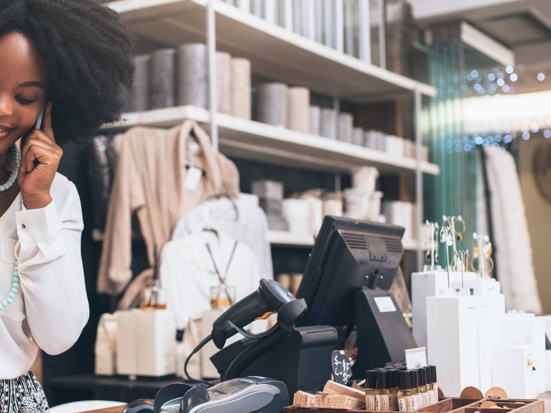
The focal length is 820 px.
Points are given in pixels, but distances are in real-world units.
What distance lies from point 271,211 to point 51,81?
236cm

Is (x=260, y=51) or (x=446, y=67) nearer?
(x=260, y=51)

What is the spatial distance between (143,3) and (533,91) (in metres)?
4.52

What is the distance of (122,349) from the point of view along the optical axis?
2837mm

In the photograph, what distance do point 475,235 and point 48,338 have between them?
1.23 m

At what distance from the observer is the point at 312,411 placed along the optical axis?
147cm

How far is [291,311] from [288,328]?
6cm

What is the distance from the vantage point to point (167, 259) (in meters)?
3.04

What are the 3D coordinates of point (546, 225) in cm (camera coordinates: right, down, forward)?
(297, 21, 922)

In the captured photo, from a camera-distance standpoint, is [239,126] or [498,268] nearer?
[239,126]

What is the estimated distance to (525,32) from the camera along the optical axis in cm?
646

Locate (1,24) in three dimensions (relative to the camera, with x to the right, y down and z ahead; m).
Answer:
(-0.50, -0.33, 1.48)

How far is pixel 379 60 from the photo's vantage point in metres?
5.00

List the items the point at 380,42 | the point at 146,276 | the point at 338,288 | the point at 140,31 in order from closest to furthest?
the point at 338,288, the point at 146,276, the point at 140,31, the point at 380,42

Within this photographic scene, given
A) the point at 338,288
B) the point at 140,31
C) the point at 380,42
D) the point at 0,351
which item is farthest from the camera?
the point at 380,42

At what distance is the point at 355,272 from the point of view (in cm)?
186

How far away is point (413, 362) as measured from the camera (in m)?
1.64

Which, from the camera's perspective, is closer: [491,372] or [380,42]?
[491,372]

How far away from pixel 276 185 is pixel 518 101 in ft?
12.2

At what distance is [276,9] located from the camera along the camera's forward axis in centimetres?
406

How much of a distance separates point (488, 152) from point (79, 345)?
3.54m

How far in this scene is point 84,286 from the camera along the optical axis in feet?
5.11

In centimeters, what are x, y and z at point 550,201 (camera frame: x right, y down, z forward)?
(303, -5, 927)
